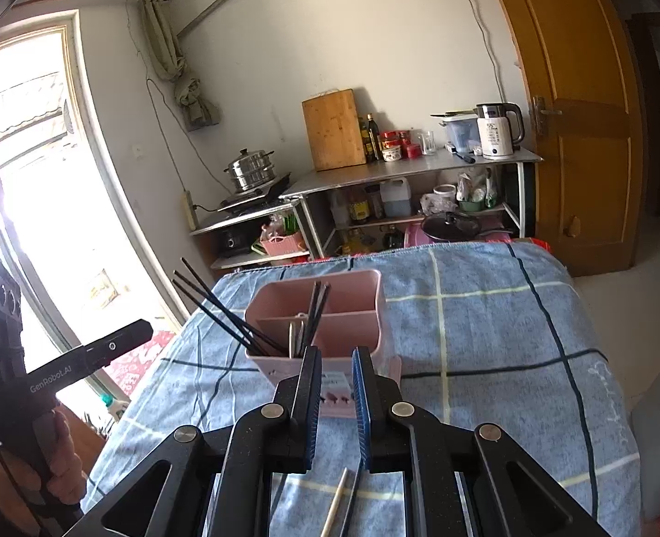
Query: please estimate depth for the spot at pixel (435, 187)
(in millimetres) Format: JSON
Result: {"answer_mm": 1491}
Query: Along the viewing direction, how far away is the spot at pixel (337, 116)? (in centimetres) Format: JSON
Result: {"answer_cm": 141.5}
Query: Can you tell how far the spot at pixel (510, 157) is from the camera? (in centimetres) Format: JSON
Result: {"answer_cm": 93.5}
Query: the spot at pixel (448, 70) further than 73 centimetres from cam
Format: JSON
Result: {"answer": true}
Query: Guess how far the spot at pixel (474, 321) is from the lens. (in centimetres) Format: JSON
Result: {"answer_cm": 36.1}
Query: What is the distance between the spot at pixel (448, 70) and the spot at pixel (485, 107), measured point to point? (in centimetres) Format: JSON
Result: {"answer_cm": 48.7}
